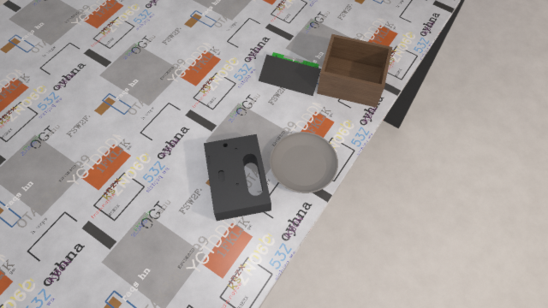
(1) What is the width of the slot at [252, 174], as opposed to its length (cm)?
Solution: 3.4 centimetres
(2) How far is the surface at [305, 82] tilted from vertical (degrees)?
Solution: 66 degrees
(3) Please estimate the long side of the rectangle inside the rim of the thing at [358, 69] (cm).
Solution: 15.0 centimetres
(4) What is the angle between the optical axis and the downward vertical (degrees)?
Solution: 28 degrees
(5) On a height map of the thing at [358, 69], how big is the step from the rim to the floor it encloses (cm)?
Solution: 8.2 centimetres
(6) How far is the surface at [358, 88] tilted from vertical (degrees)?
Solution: 0 degrees
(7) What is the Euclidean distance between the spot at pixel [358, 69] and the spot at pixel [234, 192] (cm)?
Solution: 51.9 centimetres
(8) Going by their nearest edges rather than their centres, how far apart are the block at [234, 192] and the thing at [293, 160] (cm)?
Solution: 1.8 centimetres
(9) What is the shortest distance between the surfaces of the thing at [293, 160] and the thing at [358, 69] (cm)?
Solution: 14.0 centimetres
